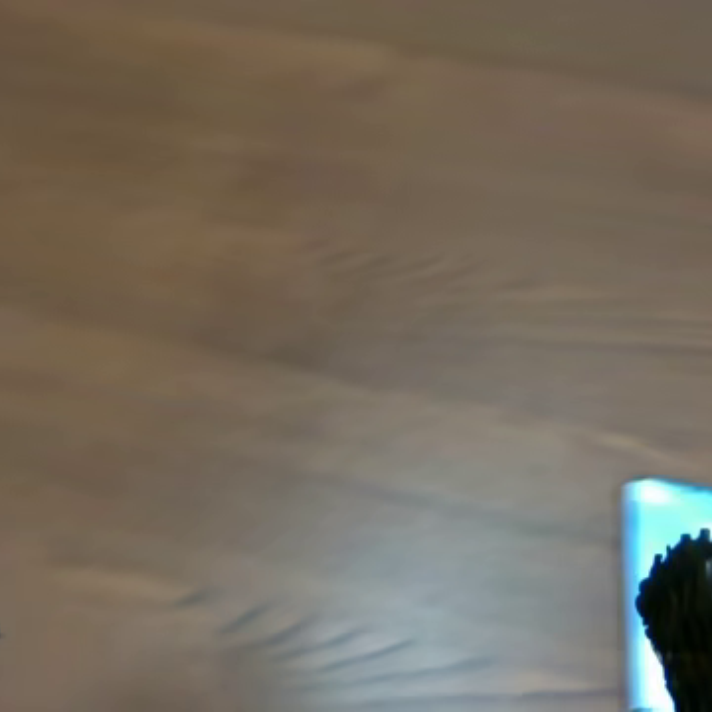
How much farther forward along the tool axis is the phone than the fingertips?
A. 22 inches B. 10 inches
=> B.
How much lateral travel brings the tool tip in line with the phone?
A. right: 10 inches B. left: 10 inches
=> A.
